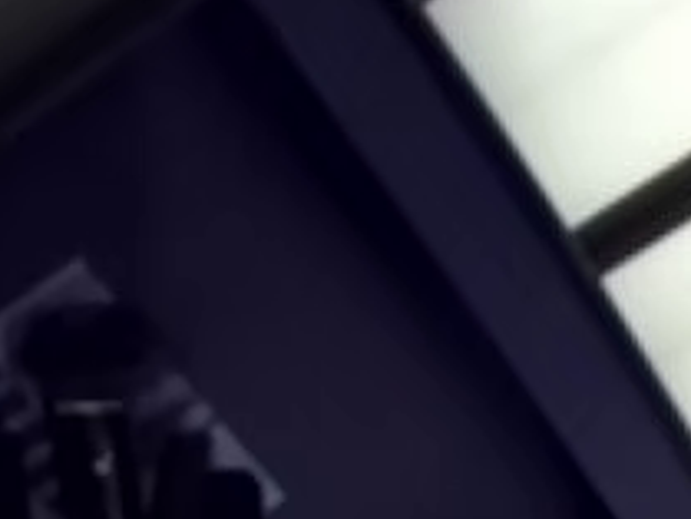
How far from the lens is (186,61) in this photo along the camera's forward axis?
6.34 inches

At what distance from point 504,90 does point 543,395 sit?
4.3 cm

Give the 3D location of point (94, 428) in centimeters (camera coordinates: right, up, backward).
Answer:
(-3.4, -2.3, -17.1)

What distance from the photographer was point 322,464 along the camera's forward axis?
7.42 inches

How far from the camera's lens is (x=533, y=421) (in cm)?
18.9

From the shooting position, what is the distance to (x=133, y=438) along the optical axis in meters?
0.179

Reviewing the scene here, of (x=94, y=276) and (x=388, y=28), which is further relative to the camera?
(x=94, y=276)

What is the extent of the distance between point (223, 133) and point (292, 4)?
3.3 cm

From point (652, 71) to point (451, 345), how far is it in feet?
0.160

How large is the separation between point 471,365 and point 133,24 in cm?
7.5

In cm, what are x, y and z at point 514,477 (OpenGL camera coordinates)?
(2.6, -3.3, -19.3)

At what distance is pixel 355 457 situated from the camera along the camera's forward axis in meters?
0.189

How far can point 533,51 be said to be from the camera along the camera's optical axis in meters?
0.172

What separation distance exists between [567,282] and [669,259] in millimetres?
40

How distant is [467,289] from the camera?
0.153 m

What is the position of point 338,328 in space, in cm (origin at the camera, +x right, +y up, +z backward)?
(-0.1, -1.0, -17.9)

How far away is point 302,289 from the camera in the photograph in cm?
17.6

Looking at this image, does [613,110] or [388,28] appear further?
[613,110]

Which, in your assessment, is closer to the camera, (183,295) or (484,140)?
(484,140)

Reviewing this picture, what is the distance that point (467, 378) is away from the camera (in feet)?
0.605

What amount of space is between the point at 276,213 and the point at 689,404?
0.076 meters
